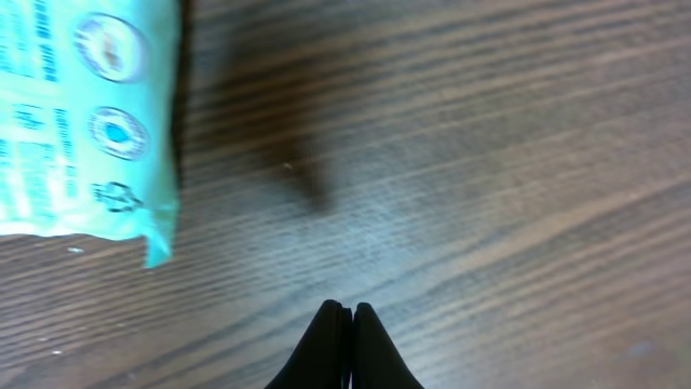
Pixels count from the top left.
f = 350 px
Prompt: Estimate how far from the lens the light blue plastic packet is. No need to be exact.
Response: About 71 mm

